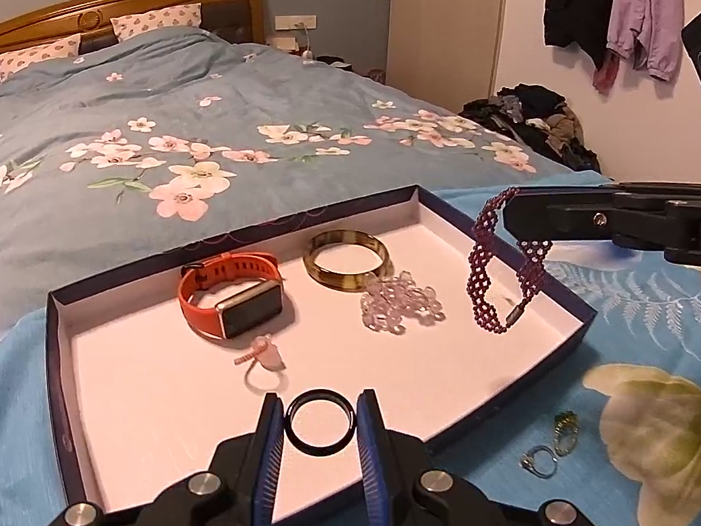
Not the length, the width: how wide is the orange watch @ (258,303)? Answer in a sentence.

The estimated width of the orange watch @ (258,303) is 2.4 in.

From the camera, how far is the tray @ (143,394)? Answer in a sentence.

The camera sees the tray @ (143,394) at a depth of 8.1 in.

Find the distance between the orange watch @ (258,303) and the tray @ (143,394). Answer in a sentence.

A straight line from the orange watch @ (258,303) to the tray @ (143,394) would be 3.3 in long.

